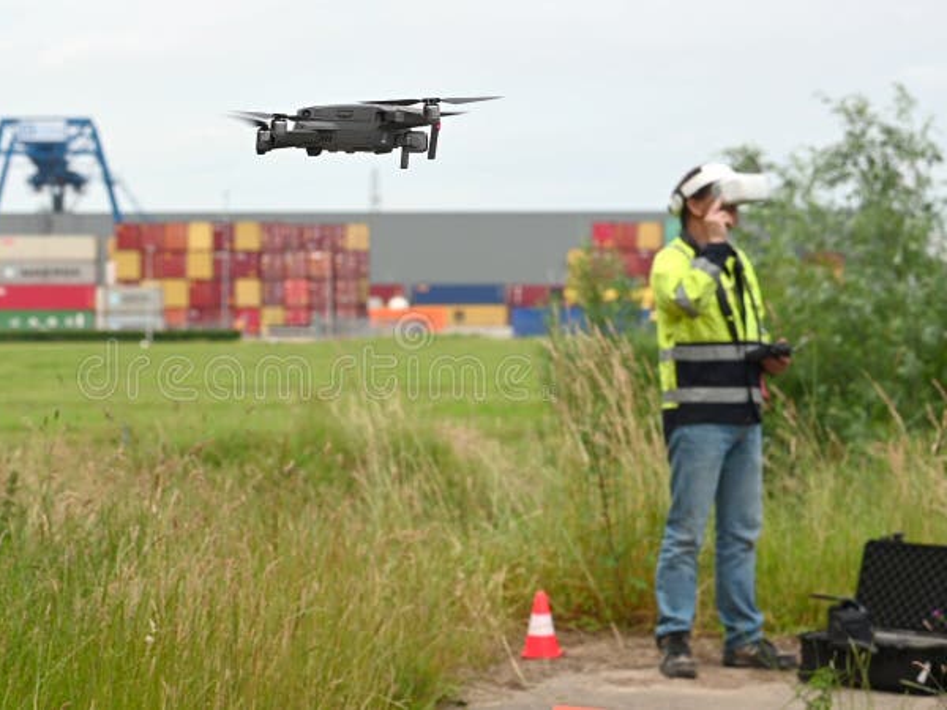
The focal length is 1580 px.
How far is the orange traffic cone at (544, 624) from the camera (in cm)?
727.7
